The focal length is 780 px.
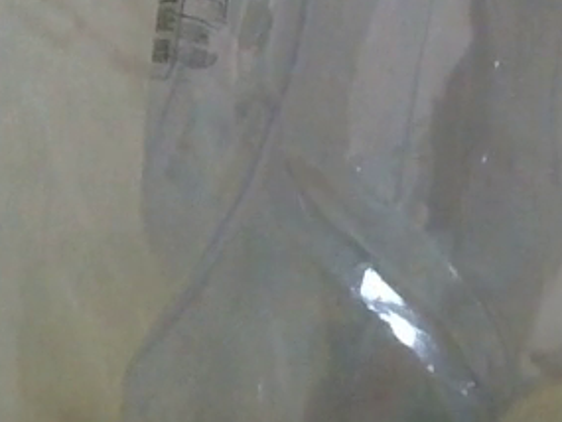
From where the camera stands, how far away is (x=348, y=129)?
0.10m

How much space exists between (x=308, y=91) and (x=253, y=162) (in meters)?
0.01

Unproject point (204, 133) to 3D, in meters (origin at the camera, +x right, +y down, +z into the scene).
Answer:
(-0.009, -0.010, 0.097)

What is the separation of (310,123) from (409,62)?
1.5 centimetres

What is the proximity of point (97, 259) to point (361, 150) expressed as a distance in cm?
3.5

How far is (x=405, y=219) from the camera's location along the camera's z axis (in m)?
0.10

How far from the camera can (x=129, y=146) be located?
0.10 m

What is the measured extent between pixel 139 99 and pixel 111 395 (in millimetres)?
38

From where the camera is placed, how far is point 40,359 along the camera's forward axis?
101 mm

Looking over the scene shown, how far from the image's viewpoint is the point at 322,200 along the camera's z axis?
0.10 meters

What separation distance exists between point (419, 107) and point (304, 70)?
0.049ft

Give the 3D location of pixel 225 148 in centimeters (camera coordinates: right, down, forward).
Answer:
(-0.7, -0.8, 9.7)

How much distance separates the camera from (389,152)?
3.79 inches

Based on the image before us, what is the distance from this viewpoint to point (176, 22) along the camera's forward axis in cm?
9.5

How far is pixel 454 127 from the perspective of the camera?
0.316 ft

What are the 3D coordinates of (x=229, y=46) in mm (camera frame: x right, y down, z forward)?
(-6, -20, 95)

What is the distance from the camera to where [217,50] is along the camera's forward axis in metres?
0.10
